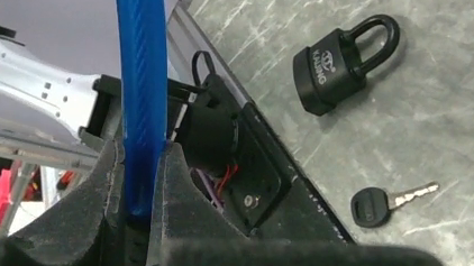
1. Would the lock sit on the left once the photo is rotated through 180 degrees?
Yes.
2. If you swept your eyes down from the top edge of the picture, which of the lock or the key at (x=373, y=204) would you come to first?
The lock.
